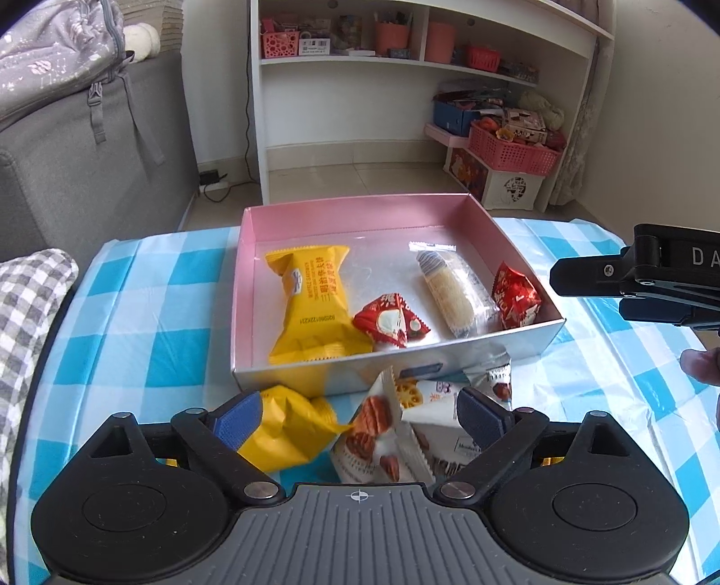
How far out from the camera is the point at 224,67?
0.789 m

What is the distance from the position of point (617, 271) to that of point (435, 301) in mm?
185

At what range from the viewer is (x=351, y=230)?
361 millimetres

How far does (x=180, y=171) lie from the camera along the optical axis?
31.51 inches

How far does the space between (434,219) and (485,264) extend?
0.268 feet

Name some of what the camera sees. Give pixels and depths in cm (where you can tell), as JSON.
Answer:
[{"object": "long clear-wrapped cracker", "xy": [450, 293]}, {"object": "yellow packet", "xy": [311, 301], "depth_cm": 23.9}, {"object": "small red sweet", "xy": [389, 322], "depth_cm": 23.6}, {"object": "red packet", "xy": [515, 295], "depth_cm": 26.0}]

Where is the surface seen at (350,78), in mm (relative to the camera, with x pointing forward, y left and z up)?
(966, 36, 813)

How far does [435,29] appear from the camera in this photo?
737mm

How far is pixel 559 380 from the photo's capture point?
0.249 metres

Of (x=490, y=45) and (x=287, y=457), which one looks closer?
(x=287, y=457)

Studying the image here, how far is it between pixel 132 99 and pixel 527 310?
722mm

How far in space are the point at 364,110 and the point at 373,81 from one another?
119 mm

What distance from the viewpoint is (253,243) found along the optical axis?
1.098 ft

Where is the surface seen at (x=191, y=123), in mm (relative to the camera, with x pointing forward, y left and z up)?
(886, 561, 623)

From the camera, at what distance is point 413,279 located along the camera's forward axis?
0.320m

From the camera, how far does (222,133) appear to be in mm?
958

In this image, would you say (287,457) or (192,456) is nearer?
(192,456)

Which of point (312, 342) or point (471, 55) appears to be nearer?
point (312, 342)
